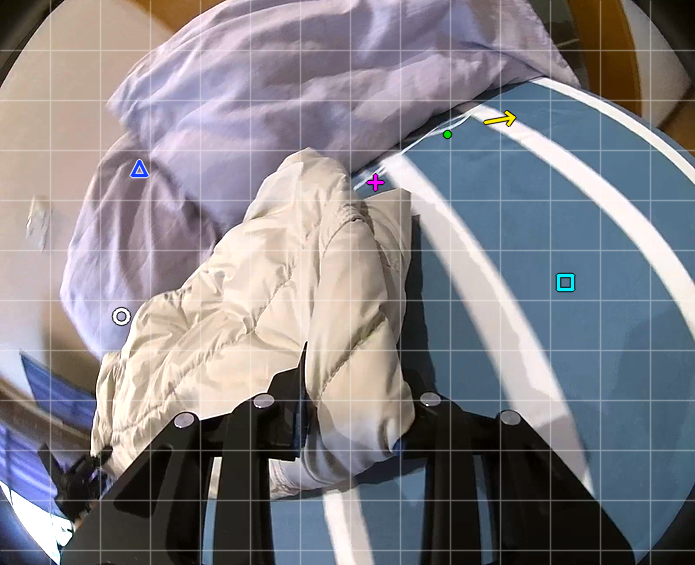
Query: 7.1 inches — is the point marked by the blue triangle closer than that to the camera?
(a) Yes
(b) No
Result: b
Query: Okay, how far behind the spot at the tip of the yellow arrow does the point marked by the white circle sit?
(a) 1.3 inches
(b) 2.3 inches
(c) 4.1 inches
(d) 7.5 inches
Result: d
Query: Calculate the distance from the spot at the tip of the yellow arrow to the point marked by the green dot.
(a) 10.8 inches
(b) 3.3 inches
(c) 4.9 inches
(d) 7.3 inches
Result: b
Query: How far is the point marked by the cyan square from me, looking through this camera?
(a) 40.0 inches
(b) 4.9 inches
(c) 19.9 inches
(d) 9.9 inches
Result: b
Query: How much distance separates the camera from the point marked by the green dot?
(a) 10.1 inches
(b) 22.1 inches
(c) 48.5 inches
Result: a
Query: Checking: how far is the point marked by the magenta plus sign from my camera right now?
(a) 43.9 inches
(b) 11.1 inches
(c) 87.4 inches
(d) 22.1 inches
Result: b
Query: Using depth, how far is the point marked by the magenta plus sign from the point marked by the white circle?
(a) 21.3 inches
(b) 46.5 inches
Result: a
